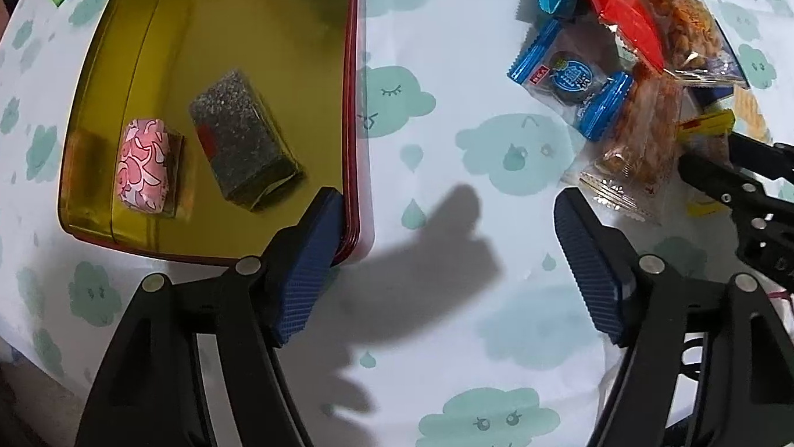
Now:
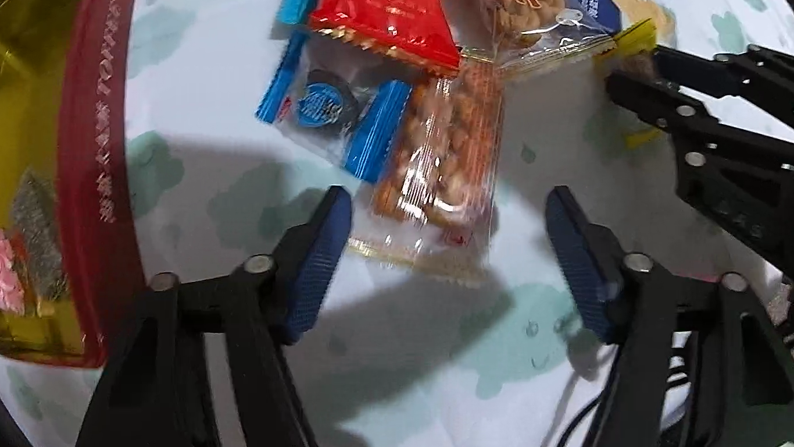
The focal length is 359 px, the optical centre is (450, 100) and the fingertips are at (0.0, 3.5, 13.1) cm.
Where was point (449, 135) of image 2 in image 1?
[652, 117]
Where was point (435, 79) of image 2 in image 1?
[646, 77]
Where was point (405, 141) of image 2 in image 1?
[625, 116]
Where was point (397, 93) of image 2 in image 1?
[624, 81]
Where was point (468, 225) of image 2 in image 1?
[658, 181]
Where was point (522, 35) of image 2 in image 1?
[694, 57]
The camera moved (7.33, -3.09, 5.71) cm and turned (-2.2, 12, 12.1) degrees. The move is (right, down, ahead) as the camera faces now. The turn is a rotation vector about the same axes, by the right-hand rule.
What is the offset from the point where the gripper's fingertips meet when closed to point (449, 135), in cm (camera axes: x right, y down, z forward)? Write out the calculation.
Match in image 1: (652, 117)
Lens distortion: too large to triangulate
Estimated depth ≈ 14.0 cm
Right of the camera = (x - centre x) * depth / focal length = (449 - 450) * 14.0 / 359 = 0.0 cm
Down from the camera = (y - centre y) * depth / focal length = (135 - 100) * 14.0 / 359 = 1.4 cm
From the fingertips = (right, down, depth) - fingertips = (0.0, 1.4, 14.0) - (0.0, 3.5, 13.1) = (0.0, -2.1, 0.9) cm
Between the fingers? maybe
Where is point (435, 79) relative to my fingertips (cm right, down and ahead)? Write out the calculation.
Match in image 1: (646, 77)
Lens distortion: too large to triangulate
Estimated depth ≈ 14.8 cm
Right of the camera = (x - centre x) * depth / focal length = (435 - 450) * 14.8 / 359 = -0.6 cm
Down from the camera = (y - centre y) * depth / focal length = (79 - 100) * 14.8 / 359 = -0.9 cm
From the fingertips = (right, down, depth) - fingertips = (-0.6, -0.9, 14.8) - (0.0, 3.5, 13.1) = (-0.6, -4.4, 1.7) cm
Between the fingers? no
